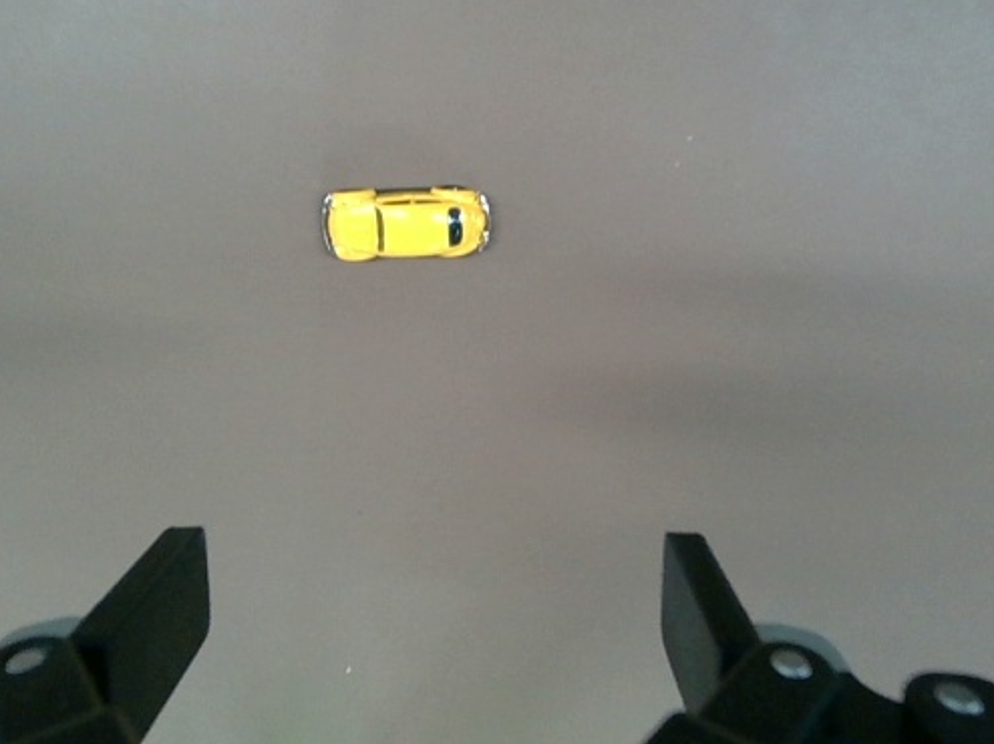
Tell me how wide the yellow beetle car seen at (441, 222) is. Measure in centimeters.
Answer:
Roughly 4.5 cm.
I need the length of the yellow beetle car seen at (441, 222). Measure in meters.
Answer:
Roughly 0.111 m.
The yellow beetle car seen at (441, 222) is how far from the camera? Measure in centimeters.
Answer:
Roughly 50.7 cm.
